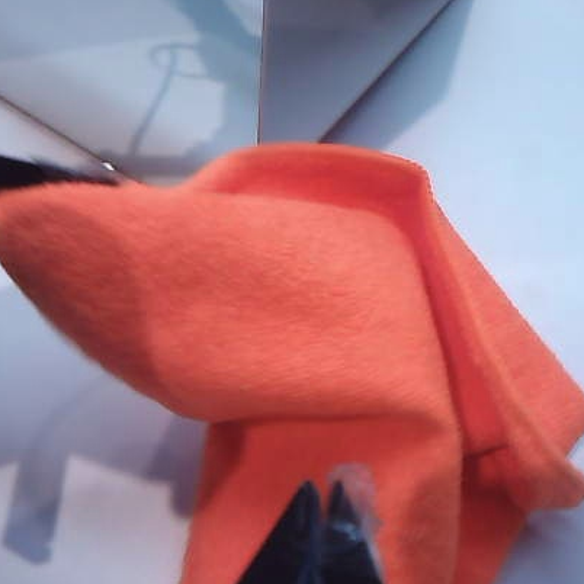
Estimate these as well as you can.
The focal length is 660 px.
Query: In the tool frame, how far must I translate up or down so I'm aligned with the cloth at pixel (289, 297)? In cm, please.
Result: 3.7 down
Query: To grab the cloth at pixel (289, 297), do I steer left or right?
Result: left
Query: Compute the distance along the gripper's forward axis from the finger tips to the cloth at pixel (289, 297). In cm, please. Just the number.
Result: 9.6
